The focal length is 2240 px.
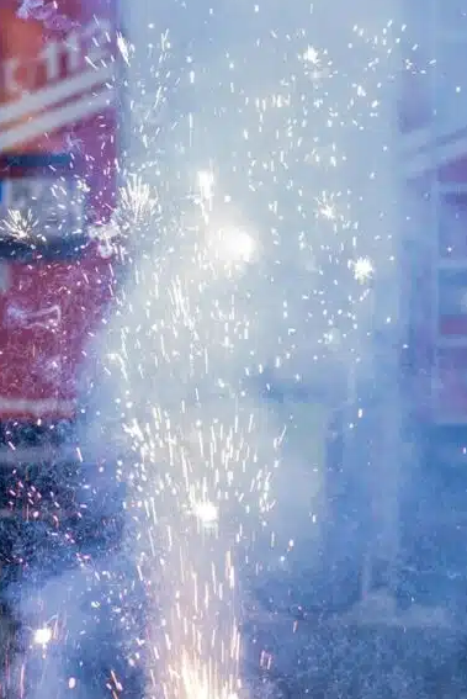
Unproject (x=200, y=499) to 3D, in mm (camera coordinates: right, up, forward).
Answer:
(-142, -642, 9571)

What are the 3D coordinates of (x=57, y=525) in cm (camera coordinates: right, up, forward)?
(-77, -77, 974)

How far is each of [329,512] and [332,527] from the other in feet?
0.24

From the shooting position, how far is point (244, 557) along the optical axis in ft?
31.3

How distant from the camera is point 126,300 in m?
9.45

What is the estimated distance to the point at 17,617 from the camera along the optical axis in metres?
8.95

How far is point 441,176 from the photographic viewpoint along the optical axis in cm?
1075

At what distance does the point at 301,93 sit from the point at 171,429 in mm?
1551

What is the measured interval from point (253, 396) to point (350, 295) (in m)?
0.83

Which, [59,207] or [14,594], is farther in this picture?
[59,207]

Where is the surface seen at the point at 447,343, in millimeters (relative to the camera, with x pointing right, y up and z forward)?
(1039, 30, 10889)

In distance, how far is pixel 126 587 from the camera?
9.21 meters

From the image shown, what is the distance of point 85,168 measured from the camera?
10549 mm

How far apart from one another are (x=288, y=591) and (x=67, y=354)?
1.56 metres

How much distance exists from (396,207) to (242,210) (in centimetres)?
125

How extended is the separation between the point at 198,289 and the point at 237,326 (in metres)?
0.27

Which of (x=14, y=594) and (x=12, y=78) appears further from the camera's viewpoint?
(x=12, y=78)

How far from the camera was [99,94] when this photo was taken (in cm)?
1027

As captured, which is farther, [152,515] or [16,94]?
[16,94]

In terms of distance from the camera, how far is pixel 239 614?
32.3 feet

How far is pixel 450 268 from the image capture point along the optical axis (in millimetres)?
10912
